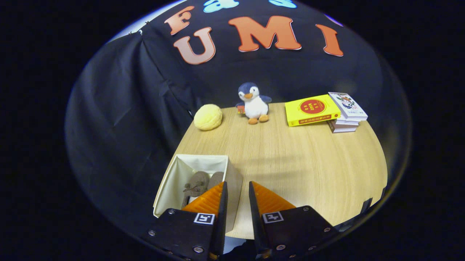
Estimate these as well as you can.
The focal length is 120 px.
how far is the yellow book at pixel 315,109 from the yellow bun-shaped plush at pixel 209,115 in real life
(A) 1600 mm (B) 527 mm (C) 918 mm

B

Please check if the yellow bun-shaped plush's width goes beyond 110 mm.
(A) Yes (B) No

A

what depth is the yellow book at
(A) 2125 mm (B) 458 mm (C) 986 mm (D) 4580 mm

B

